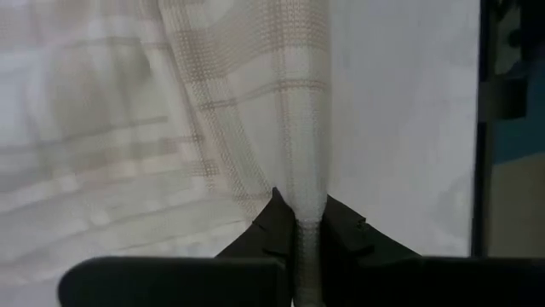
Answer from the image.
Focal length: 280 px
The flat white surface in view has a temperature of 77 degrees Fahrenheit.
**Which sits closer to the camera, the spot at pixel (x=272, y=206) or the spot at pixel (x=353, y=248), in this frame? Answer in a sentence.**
That would be the spot at pixel (x=353, y=248).

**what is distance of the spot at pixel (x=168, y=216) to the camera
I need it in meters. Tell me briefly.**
Around 0.167 meters.

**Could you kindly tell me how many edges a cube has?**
A cube has twelve edges.

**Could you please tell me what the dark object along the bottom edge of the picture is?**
It is a black gripper with two fingers.

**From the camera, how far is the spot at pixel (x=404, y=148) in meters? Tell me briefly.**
Close to 0.173 meters.

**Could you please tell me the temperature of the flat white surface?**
The flat white surface is at 77 degrees Fahrenheit.

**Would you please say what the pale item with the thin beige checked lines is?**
It is a piece of checked cloth.

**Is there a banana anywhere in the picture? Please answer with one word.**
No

